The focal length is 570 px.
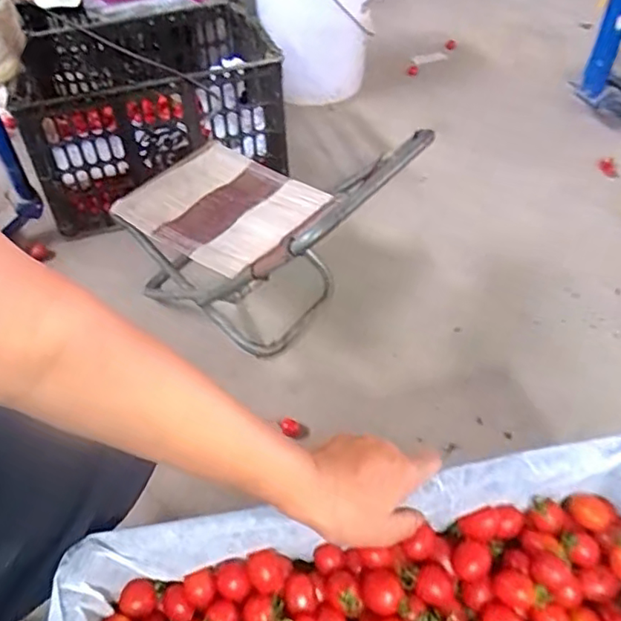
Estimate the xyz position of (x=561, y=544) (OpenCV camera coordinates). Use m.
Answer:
(0.203, 0.189, 0.497)

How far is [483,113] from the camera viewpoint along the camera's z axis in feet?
4.513

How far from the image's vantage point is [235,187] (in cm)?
90.2

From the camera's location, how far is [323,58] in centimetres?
138.2

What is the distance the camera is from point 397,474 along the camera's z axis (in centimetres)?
44.9

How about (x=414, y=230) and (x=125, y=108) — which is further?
(x=414, y=230)

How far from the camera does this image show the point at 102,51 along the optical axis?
1.215m

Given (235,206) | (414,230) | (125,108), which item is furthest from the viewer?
(414,230)

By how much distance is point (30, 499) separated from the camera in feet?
1.422

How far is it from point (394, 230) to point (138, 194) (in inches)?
19.11

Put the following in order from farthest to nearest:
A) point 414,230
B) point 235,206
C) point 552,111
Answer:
point 552,111, point 414,230, point 235,206

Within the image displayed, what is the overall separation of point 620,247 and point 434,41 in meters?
0.892

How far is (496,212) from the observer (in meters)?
1.157

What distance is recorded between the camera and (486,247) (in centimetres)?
108.9

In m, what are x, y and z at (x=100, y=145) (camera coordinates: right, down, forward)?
(-0.383, -0.301, 1.005)

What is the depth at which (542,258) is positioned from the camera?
105.4cm

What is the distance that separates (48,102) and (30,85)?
167 millimetres

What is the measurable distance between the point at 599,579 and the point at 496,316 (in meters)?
0.521

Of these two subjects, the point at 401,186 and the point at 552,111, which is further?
the point at 552,111

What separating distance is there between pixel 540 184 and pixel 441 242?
0.277m

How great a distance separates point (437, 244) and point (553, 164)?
35.7 cm

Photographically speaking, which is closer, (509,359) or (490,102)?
(509,359)

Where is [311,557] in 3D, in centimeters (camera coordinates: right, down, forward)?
(0.0, 21.5, 52.2)
